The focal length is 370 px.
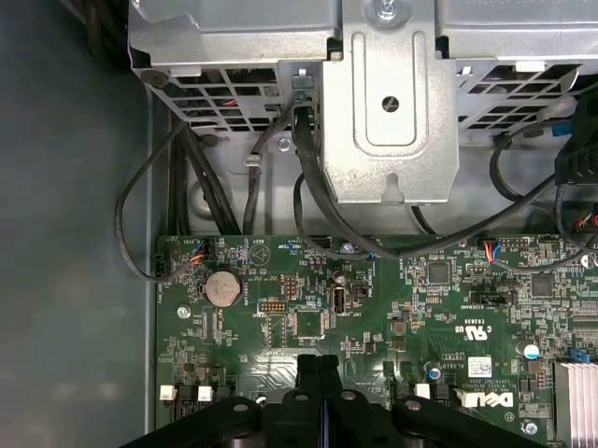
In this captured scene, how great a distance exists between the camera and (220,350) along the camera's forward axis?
0.697ft

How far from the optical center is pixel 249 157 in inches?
8.96

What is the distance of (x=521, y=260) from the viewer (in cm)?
20.9

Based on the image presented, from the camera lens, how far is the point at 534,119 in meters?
0.201

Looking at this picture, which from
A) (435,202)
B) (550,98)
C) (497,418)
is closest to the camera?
(435,202)

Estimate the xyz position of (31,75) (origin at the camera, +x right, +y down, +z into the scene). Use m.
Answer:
(-0.087, -0.050, 0.120)

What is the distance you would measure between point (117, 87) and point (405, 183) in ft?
0.467

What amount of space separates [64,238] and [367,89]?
0.125 meters

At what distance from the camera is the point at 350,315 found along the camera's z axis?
0.211 metres

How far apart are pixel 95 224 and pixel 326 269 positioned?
119 mm

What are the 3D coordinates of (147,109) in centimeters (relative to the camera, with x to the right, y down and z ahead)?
(-8.5, -6.7, 20.9)

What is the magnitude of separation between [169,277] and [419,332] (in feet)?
0.465

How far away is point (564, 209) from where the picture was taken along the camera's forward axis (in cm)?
21.4

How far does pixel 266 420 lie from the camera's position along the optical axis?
0.106 metres

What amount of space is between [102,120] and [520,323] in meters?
0.240

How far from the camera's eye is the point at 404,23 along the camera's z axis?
0.134 metres

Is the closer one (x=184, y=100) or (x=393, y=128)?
(x=393, y=128)

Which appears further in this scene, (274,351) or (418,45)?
(274,351)

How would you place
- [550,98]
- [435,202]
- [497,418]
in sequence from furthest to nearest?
1. [497,418]
2. [550,98]
3. [435,202]

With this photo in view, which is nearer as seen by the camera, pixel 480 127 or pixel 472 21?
pixel 472 21

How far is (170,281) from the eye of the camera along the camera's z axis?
215 millimetres

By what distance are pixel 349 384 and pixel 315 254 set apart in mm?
76

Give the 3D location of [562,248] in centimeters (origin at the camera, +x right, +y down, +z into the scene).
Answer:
(15.1, 1.2, 20.9)
